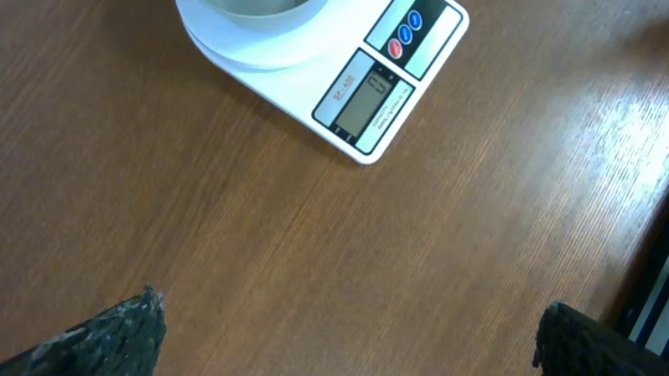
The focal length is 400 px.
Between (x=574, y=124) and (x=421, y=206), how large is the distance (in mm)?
145

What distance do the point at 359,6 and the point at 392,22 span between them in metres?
0.028

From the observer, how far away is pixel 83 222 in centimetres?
33.4

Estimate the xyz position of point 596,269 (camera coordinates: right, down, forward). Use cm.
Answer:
(20.9, 6.5, 30.8)

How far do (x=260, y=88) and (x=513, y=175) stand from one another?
213 mm

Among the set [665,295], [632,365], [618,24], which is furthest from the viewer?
[618,24]

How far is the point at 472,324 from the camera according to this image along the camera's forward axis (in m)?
0.309

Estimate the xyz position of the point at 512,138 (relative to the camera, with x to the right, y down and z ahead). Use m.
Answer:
(0.146, -0.041, 0.322)

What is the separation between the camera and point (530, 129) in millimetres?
321

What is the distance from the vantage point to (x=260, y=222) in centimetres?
32.6

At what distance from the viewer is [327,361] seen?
0.313m

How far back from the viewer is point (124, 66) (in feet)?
1.136

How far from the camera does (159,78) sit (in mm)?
343

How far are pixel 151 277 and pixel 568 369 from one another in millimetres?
312

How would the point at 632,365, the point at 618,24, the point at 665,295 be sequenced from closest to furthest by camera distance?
the point at 632,365
the point at 665,295
the point at 618,24

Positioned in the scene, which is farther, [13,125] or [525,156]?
[13,125]

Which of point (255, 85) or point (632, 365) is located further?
point (255, 85)

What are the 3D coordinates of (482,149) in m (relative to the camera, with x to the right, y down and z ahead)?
(0.121, -0.031, 0.322)

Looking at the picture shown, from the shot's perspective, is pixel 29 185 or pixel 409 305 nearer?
pixel 409 305

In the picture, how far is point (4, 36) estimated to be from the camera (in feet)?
1.165

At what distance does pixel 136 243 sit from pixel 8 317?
113 mm

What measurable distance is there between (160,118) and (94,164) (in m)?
0.065

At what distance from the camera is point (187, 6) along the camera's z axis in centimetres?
30.7
